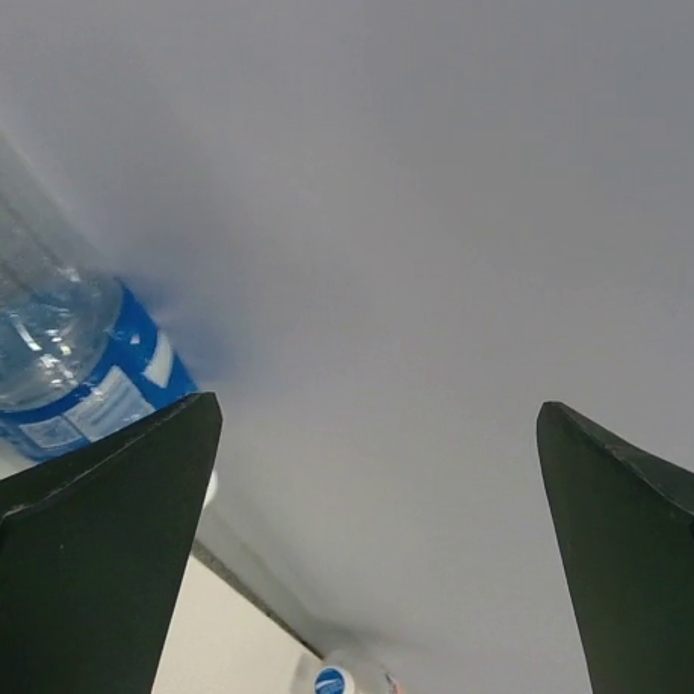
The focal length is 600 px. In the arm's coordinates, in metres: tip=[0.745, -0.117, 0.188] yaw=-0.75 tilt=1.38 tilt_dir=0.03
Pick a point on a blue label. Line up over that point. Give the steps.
Blue label: at (138, 377)
Going straight down, the gripper lands at: (20, 382)
Error right in the image ~ 0.030 m
Error up in the image ~ -0.002 m
Image right, in the arm's axes = (cos(yaw), sin(yaw)) = (cos(-0.75), sin(-0.75)) = (0.732, -0.682)
Image up, in the arm's axes = (-sin(yaw), cos(yaw)) = (0.682, 0.732)
Move = error right * image right + error up * image up = 0.030 * (0.732, -0.682) + (-0.002) * (0.682, 0.732) = (0.021, -0.022) m
Goal = tip + move = (0.745, -0.117) + (0.021, -0.022) = (0.766, -0.139) m
Distance to move = sqrt(0.021**2 + (-0.022)**2) = 0.030 m
Lined up already (within 0.02 m)? 0.030 >= 0.02, so no
